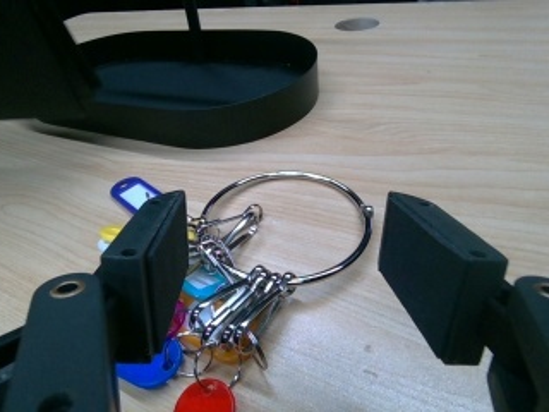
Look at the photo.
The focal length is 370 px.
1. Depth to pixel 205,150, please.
Looks like 257 mm.
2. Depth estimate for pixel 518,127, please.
I'd say 238 mm.
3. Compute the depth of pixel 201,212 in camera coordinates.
Maybe 207 mm.
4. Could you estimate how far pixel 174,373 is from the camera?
Around 132 mm.
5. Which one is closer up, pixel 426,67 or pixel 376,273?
Pixel 376,273 is closer to the camera.
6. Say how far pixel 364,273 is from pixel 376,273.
It comes to 5 mm.
